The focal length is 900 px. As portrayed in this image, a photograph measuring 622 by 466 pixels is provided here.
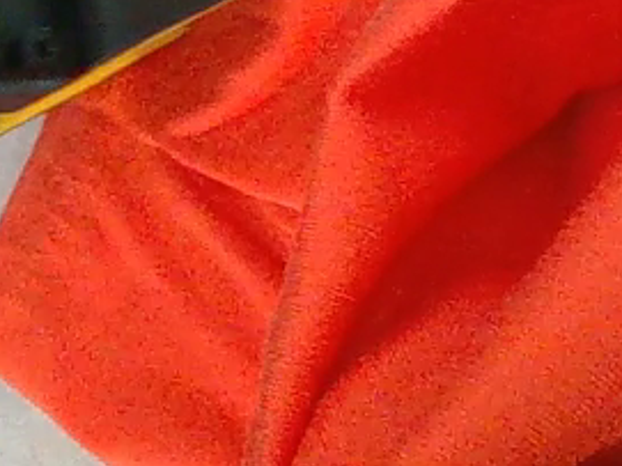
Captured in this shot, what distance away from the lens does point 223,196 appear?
228 mm

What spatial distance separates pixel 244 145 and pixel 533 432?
14.8cm

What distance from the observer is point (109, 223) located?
24.2cm

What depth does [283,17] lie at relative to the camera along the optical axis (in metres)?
0.207

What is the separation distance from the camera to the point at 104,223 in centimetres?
24.2

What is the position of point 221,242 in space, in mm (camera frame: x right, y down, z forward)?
(-23, 2, 228)

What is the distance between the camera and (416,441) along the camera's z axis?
77 millimetres

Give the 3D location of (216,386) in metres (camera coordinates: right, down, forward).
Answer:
(-0.025, 0.040, 0.236)

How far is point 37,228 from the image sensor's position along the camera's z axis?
24.9 centimetres

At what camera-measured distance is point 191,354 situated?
23.7cm

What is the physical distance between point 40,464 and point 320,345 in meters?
0.209

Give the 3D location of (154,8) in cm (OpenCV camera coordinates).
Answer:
(-2.5, -3.6, 14.1)

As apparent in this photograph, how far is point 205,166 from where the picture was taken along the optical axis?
0.730 feet

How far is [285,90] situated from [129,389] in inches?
3.67

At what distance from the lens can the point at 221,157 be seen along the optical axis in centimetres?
22.1
